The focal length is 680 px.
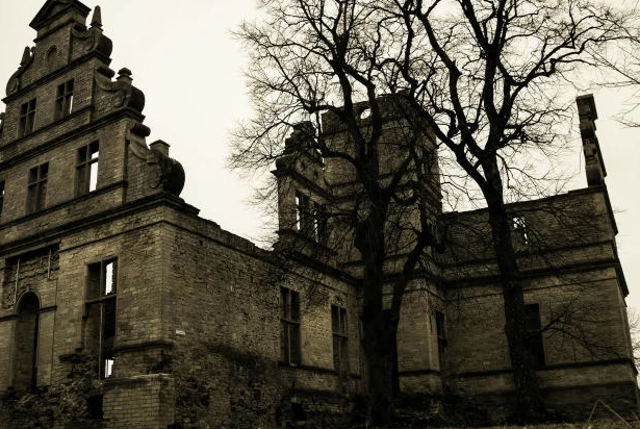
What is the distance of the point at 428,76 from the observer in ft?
58.4

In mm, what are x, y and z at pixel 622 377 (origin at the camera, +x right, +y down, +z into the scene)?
(10494, 5642, 24205)

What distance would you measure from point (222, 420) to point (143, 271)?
4.46m

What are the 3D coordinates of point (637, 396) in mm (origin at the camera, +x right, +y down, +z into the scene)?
(11460, 6556, 25266)

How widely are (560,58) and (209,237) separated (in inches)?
413

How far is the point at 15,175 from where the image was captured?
71.4 feet

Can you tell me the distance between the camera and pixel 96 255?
18.5 meters

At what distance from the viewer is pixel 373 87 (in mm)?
18287

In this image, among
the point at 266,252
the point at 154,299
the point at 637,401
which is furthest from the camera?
the point at 637,401

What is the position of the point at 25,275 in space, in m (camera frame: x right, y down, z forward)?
(-8.88, 1.84, 20.07)

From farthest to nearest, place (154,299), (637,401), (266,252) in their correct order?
(637,401) → (266,252) → (154,299)

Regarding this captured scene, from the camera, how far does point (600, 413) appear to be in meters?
23.4

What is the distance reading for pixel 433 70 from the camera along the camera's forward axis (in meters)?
18.0

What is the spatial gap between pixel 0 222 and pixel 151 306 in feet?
26.2

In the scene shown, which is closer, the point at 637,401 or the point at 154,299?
the point at 154,299

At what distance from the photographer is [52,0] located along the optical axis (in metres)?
22.4

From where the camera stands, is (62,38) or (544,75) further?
(62,38)

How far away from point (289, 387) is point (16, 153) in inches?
465

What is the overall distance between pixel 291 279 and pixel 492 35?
10.1m

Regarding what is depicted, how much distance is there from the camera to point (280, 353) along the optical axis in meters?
21.3

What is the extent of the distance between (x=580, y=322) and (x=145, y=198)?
16.4 meters

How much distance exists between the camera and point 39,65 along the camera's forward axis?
73.8 feet

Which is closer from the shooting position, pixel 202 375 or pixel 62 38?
pixel 202 375
